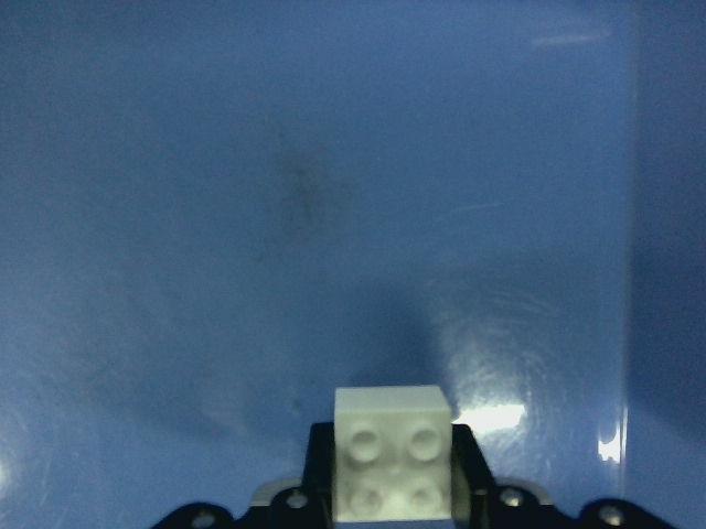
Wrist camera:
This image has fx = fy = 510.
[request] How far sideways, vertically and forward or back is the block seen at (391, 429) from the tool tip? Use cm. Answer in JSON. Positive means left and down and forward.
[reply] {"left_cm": 0.3, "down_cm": -1.5, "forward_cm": -1.9}
